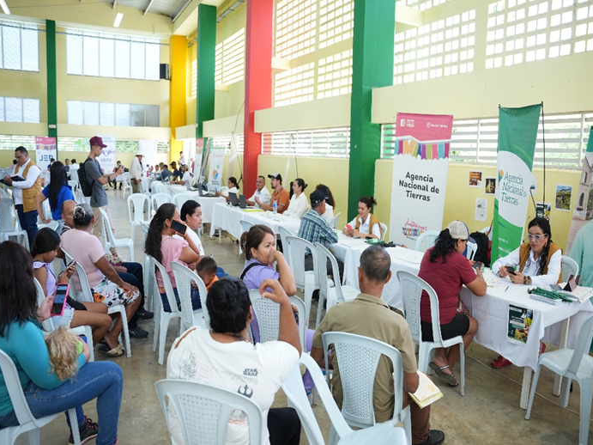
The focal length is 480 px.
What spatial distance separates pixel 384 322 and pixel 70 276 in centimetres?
227

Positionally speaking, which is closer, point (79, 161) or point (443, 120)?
point (443, 120)

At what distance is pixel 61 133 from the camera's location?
1904cm

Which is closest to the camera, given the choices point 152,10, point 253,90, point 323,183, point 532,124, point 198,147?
point 532,124

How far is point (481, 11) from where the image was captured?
6186mm

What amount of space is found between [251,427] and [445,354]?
226 centimetres

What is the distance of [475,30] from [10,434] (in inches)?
258

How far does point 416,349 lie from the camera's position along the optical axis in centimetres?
392

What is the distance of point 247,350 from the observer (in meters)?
1.61

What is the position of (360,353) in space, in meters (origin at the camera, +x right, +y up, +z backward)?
(0.28, -0.57, -2.07)

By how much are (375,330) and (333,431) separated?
0.51 meters

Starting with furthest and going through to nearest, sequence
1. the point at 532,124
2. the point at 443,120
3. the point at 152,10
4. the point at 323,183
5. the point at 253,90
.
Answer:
1. the point at 152,10
2. the point at 253,90
3. the point at 323,183
4. the point at 443,120
5. the point at 532,124

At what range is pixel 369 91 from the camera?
23.8 ft

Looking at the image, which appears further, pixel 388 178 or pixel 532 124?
pixel 388 178

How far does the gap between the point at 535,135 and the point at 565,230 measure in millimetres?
1170

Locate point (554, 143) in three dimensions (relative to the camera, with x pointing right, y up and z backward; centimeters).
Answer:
(267, 82, -486)

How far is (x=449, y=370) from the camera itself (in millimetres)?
3302

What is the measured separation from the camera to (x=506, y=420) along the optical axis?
9.42ft

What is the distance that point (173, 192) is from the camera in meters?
10.6

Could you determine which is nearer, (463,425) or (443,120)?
(463,425)

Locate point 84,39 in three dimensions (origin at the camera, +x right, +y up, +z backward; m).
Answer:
(-8.42, 7.25, -19.21)

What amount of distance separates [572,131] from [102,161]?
1529cm

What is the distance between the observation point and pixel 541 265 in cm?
362
